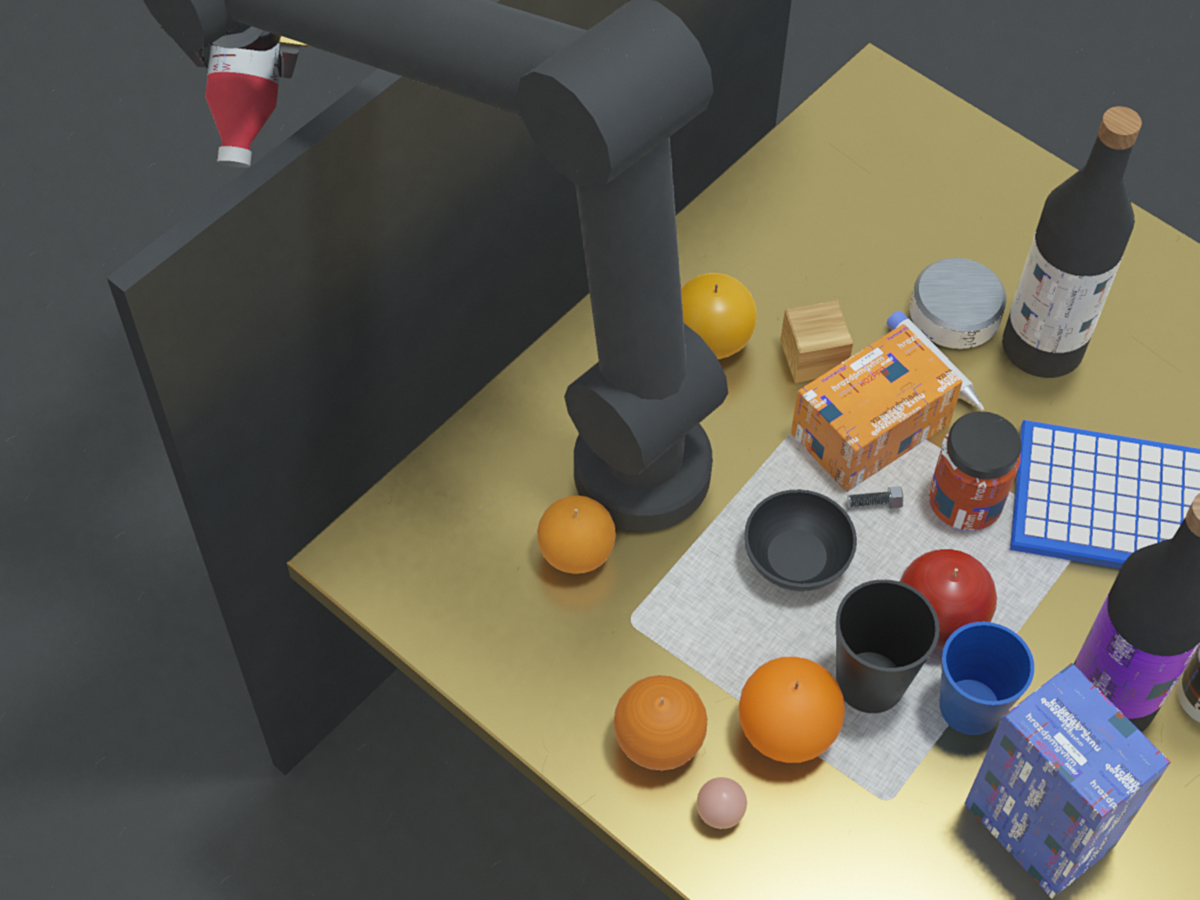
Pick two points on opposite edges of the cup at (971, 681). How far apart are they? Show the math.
Real span ≈ 8.8 cm
Endpoints: (942, 715), (1014, 633)
Span in pixels = √((1014 - 942)² + (715 - 633)²) = 109 px
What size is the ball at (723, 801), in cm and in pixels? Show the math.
Real span ≈ 4.0 cm
Endpoints: (699, 814), (744, 791)
Span in pixels = √((744 - 699)² + (814 - 791)²) = 51 px
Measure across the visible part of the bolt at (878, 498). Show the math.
Real span ≈ 4.8 cm
Endpoints: (847, 501), (903, 496)
Span in pixels = √((903 - 847)² + (501 - 496)²) = 56 px
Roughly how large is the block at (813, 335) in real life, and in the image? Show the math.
Real span ≈ 6.2 cm
Endpoints: (804, 306), (826, 371)
Span in pixels = √((826 - 804)² + (371 - 306)²) = 69 px
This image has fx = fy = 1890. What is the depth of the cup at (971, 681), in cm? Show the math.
Depth = focal length × real span / span in pixels = 1890 × 8.8 / 109 = 152.6 cm
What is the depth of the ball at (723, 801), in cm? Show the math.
Depth = focal length × real span / span in pixels = 1890 × 4.0 / 51 = 148.2 cm
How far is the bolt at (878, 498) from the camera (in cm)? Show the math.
Depth = focal length × real span / span in pixels = 1890 × 4.8 / 56 = 162.0 cm
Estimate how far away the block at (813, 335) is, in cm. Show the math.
Depth = focal length × real span / span in pixels = 1890 × 6.2 / 69 = 169.8 cm
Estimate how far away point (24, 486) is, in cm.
237.2
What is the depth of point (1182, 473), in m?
1.653
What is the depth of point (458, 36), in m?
1.321
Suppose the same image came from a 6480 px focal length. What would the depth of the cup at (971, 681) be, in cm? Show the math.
Depth = focal length × real span / span in pixels = 6480 × 8.8 / 109 = 523.2 cm
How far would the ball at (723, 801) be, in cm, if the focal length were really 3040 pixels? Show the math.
Depth = focal length × real span / span in pixels = 3040 × 4.0 / 51 = 238.4 cm
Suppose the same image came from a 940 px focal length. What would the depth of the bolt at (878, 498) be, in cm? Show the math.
Depth = focal length × real span / span in pixels = 940 × 4.8 / 56 = 80.6 cm
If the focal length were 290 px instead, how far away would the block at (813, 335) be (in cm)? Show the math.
Depth = focal length × real span / span in pixels = 290 × 6.2 / 69 = 26.1 cm
